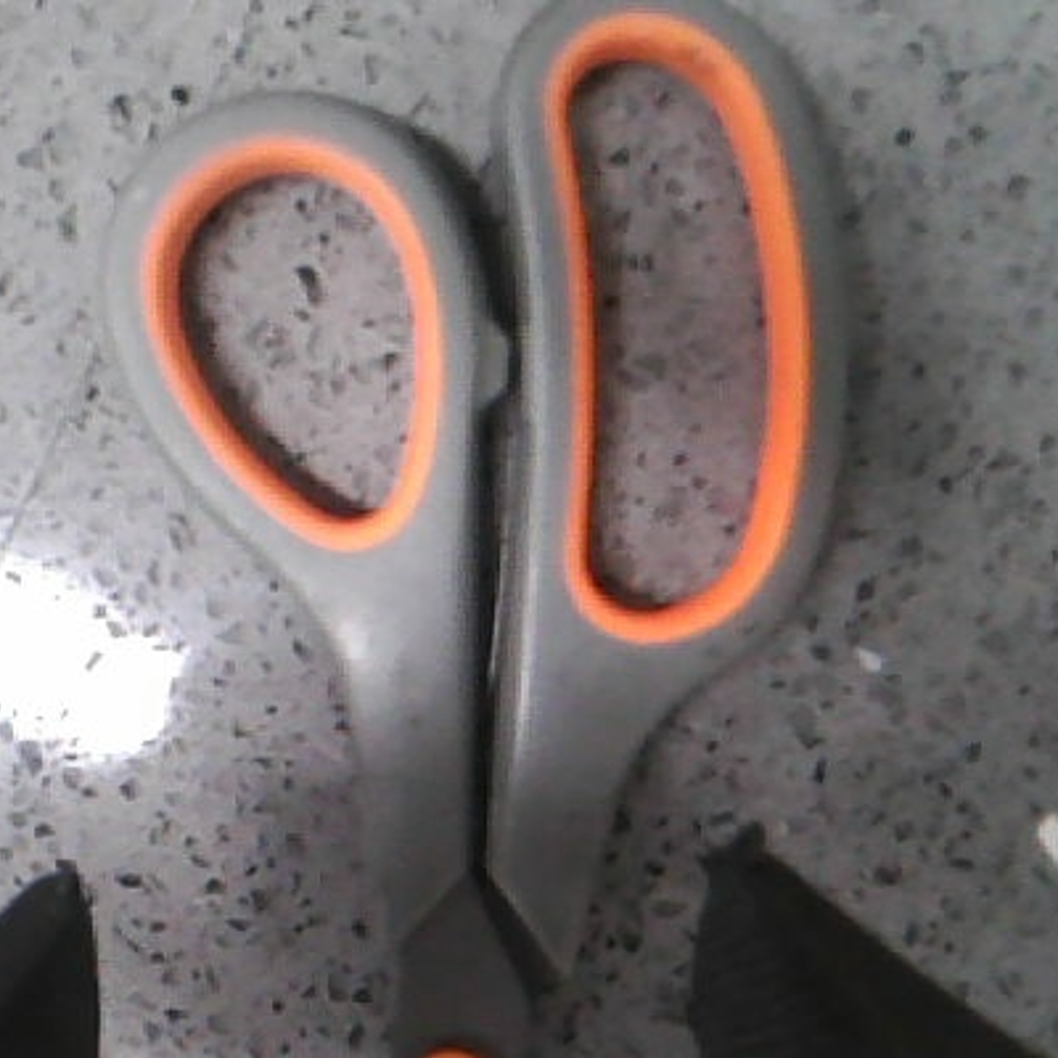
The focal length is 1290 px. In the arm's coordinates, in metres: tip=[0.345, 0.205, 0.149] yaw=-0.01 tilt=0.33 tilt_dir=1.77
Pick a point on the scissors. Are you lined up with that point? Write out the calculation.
Scissors: at (495, 768)
Going straight down, the gripper lands at: (424, 890)
Gap right in the image ~ 0.008 m
Gap up in the image ~ 0.013 m
Image right, in the arm's axes = (cos(yaw), sin(yaw)) = (cos(-0.01), sin(-0.01)) = (1.000, -0.010)
Image up, in the arm's axes = (-sin(yaw), cos(yaw)) = (0.010, 1.000)
Move = gap right * image right + gap up * image up = 0.008 * (1.000, -0.010) + 0.013 * (0.010, 1.000) = (0.008, 0.013) m
Target = tip + move = (0.345, 0.205) + (0.008, 0.013) = (0.353, 0.218) m
Distance to move = sqrt(0.008**2 + 0.013**2) = 0.015 m
Lined up (within 0.02 m)? 0.015 < 0.02, so yes
